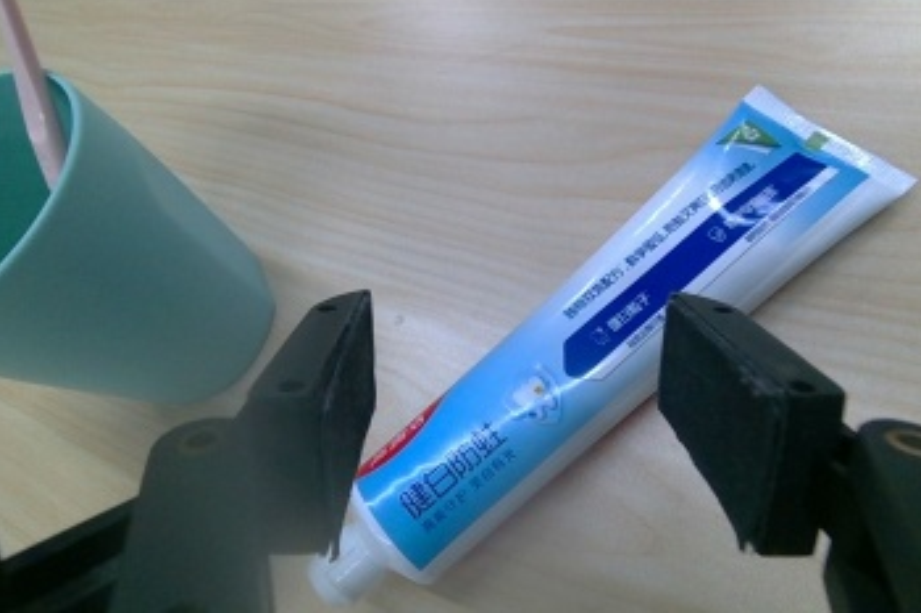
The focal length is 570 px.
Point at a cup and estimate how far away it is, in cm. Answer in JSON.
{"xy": [90, 290], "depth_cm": 15.1}
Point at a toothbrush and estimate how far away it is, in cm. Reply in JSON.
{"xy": [40, 119], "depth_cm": 16.2}
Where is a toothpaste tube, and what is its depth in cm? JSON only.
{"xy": [780, 185], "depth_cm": 17.4}
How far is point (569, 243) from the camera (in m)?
0.205
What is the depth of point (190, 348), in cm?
19.3
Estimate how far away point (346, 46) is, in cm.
28.0
